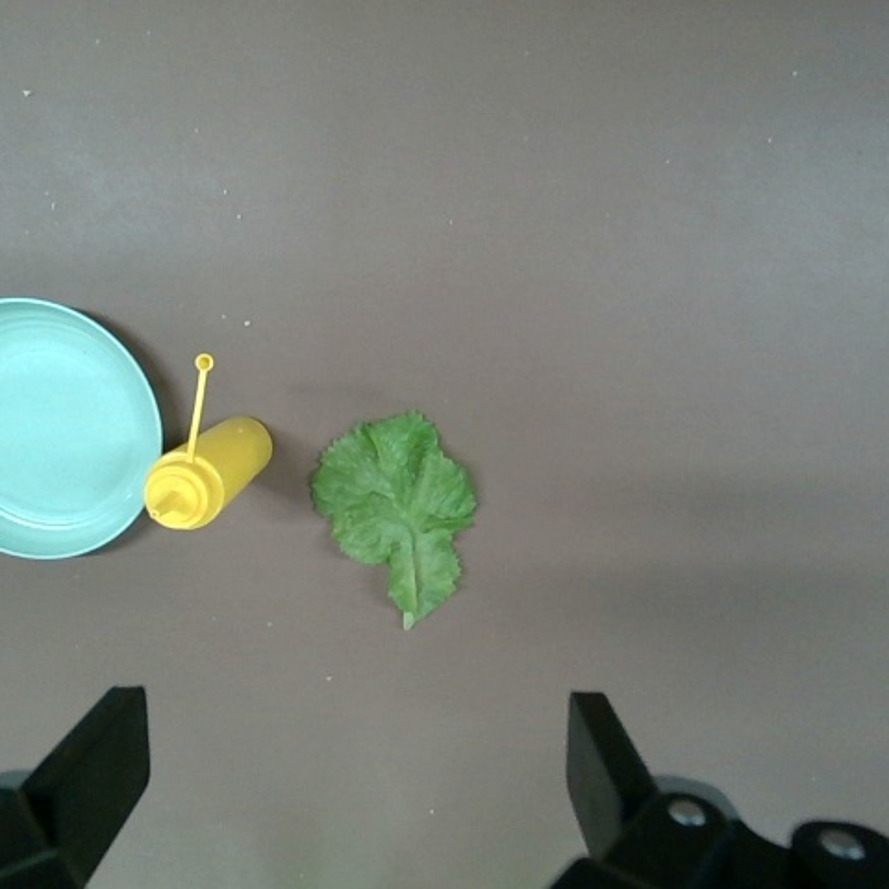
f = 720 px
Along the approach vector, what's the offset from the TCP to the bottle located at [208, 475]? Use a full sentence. The forward distance from the fingertips along the gripper's pointing direction to the bottle located at [208, 475] is 25.2 cm.
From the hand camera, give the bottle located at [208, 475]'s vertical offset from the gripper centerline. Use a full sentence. In the eye-in-hand camera, the up/down gap between the gripper's aim and the bottle located at [208, 475] is 1.5 cm up.
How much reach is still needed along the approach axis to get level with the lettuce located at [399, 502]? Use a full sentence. In the pointing direction, the distance still to close between the jaws and the lettuce located at [399, 502] is 38.6 cm.
